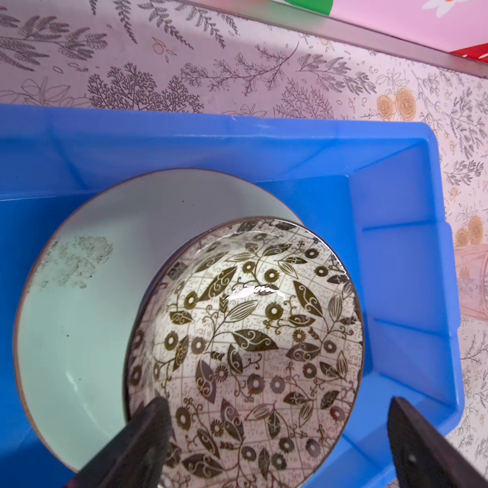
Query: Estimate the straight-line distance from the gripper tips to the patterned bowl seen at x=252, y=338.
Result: 69 mm
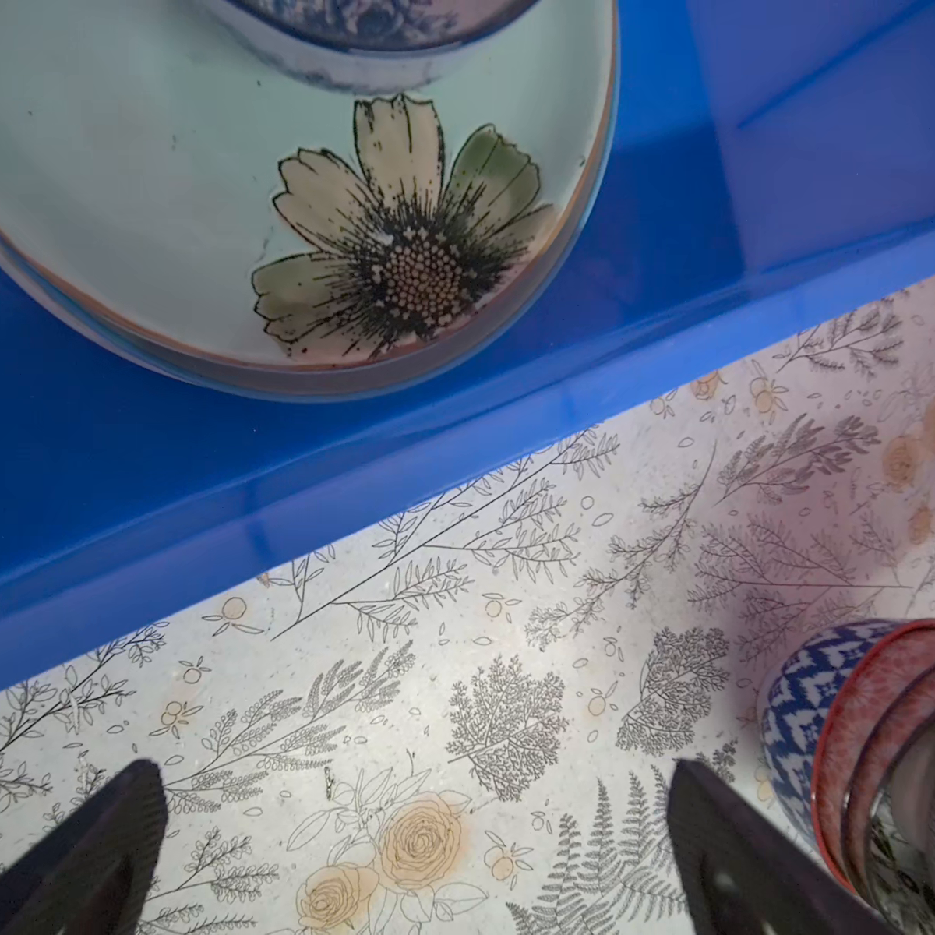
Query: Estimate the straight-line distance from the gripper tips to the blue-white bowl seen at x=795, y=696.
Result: 221 mm
